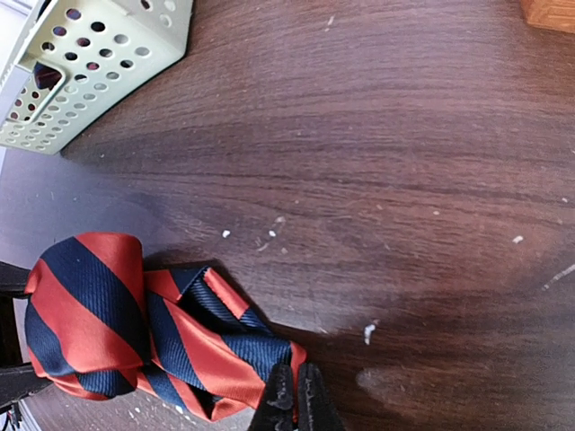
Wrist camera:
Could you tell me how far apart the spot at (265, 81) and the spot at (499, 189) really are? It comes to 4.0 in.
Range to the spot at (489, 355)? It's about 2.8 in away.
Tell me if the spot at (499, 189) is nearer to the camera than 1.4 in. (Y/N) N
